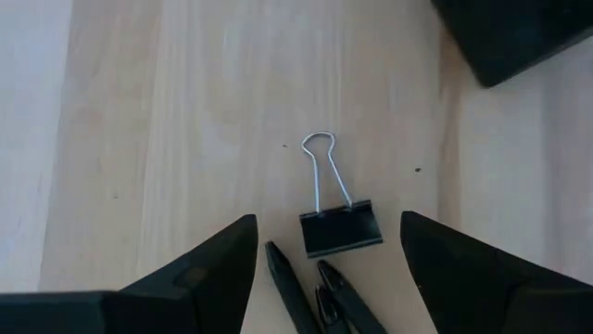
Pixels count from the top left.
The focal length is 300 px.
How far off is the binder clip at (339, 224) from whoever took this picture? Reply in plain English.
It's roughly 0.138 metres from the lens.
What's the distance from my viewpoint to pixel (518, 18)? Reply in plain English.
Roughly 0.133 metres from the viewpoint.
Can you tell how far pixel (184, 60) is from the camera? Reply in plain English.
Depth: 0.150 metres.
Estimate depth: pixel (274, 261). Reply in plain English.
Around 0.135 metres.
